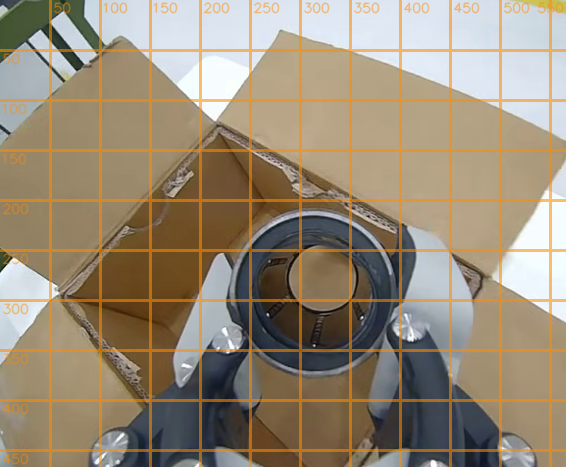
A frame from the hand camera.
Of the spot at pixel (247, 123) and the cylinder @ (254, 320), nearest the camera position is the cylinder @ (254, 320).
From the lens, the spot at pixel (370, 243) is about 103 mm away.
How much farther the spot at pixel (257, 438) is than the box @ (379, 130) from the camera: 47 mm.
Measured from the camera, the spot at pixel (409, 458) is 58 mm away.
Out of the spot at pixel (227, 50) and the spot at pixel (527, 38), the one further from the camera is the spot at pixel (227, 50).
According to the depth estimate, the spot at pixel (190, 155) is 360 mm from the camera.
